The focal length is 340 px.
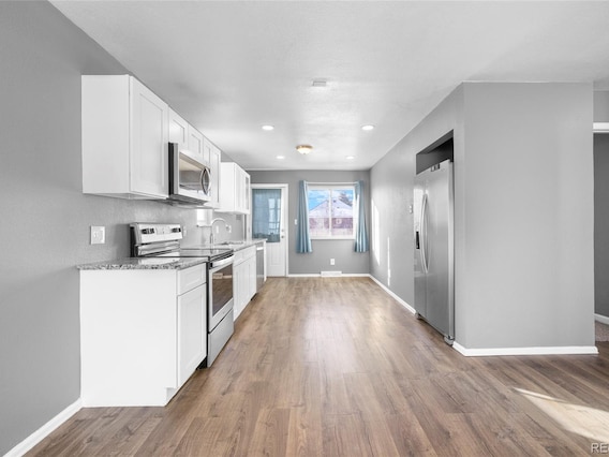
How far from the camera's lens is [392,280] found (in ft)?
18.6

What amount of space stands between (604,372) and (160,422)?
126 inches

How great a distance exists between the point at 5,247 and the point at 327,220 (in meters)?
6.54

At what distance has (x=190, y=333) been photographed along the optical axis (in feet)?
8.08

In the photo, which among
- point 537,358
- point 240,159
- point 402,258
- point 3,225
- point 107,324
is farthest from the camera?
point 240,159

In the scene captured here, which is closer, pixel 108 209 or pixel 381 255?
pixel 108 209

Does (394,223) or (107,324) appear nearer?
(107,324)

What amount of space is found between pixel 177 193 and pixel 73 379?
4.71 feet

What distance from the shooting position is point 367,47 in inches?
97.0

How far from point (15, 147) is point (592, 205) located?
13.8ft

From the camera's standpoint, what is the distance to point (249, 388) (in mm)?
2423

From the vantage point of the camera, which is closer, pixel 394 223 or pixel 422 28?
pixel 422 28

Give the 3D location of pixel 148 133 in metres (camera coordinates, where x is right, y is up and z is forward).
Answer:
(-1.10, 0.67, 2.47)

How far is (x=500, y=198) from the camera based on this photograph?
302cm

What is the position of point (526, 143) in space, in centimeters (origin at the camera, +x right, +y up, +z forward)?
(201, 77, 302)

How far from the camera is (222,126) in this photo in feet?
14.4

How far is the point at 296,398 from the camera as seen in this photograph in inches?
89.2

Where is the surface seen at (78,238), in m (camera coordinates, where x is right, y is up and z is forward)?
(-1.41, -0.06, 2.20)

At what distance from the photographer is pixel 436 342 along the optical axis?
3313mm

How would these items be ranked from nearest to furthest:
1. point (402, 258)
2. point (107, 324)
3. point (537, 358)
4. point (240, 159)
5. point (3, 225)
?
point (3, 225) → point (107, 324) → point (537, 358) → point (402, 258) → point (240, 159)

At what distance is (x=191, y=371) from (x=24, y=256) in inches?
50.3

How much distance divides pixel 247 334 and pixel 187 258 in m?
1.24

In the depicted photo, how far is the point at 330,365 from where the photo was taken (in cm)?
279
